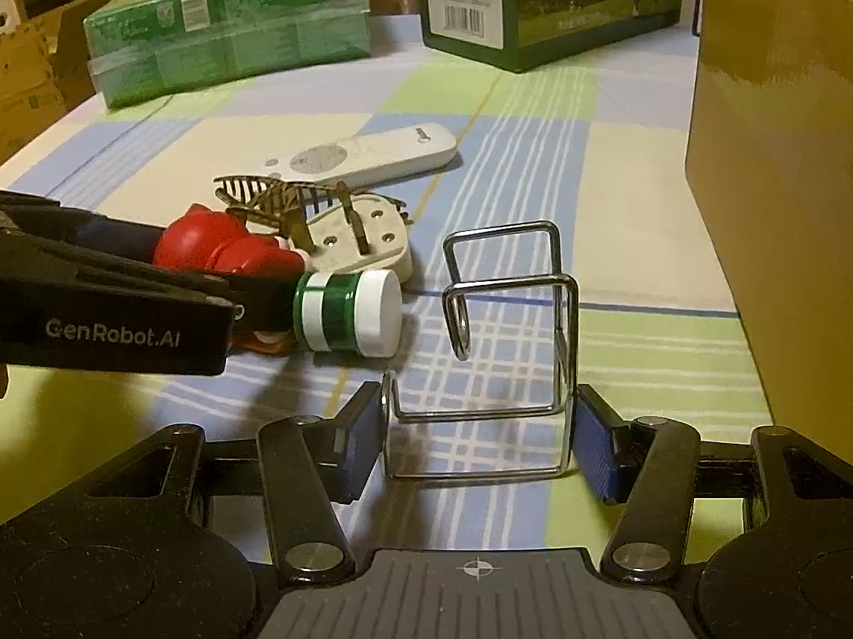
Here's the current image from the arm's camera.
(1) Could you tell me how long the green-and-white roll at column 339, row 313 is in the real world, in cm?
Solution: 3.8
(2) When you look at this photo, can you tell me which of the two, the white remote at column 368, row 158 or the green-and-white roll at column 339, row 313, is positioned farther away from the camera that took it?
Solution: white remote
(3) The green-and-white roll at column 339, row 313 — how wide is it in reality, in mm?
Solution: 26
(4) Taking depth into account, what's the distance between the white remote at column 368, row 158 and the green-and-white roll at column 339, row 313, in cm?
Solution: 13.1
